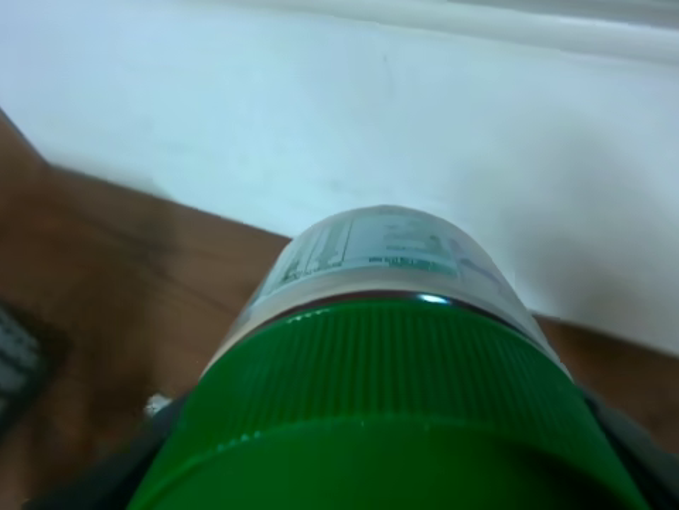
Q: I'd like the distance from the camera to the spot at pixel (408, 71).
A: 0.392 metres
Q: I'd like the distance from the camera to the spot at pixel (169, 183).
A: 0.750 metres
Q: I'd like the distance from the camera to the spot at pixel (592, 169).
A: 0.380 metres
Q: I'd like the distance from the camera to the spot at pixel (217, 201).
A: 0.728 metres
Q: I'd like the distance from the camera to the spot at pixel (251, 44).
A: 0.451 metres
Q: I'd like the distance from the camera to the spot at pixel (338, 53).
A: 0.412 metres
